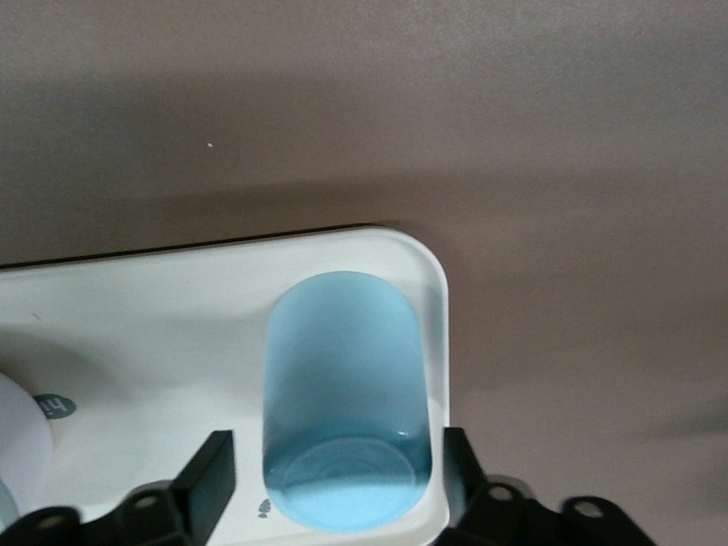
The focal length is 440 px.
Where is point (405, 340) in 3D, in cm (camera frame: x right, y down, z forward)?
(1.5, 2.5, 17.4)

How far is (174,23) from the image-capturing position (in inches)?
6.08

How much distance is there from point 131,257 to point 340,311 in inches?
3.75

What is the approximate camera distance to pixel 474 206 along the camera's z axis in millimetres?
194

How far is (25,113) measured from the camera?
0.16 m

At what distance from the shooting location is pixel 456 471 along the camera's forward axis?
12.9 cm

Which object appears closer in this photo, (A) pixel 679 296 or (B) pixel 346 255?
(B) pixel 346 255

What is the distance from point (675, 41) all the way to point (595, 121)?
39 mm

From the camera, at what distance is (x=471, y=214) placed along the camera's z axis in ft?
0.64

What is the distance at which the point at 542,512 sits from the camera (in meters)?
0.11

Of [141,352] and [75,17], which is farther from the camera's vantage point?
[141,352]

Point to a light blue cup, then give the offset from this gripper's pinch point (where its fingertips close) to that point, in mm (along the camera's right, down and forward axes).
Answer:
(341, 398), offset (2, -25, -26)

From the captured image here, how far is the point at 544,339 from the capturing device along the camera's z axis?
0.23 metres

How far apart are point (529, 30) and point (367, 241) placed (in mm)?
103

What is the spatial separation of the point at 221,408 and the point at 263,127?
143mm

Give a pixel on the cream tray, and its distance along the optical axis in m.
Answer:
[147, 329], 0.204 m

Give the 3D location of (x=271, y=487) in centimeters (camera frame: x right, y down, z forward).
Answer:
(-3.0, 6.5, 13.7)

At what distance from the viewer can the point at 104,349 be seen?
20.7 cm

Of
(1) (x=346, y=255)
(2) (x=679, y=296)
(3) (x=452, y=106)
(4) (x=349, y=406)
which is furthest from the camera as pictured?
(2) (x=679, y=296)
